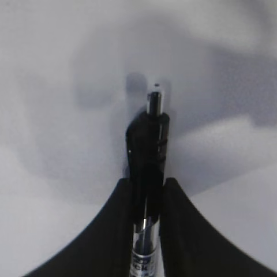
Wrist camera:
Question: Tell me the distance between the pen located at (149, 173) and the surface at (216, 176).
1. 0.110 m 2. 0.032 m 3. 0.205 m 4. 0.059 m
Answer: 2

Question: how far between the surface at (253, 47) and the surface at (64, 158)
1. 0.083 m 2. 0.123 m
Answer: 1

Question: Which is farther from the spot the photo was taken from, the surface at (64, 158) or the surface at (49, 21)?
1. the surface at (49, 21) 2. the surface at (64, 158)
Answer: 2

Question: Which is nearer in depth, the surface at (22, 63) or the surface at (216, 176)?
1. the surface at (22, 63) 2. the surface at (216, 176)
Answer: 1

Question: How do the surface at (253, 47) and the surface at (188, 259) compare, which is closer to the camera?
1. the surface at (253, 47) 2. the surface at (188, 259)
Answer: 2

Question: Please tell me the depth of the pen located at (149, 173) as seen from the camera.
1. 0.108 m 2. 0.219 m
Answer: 1

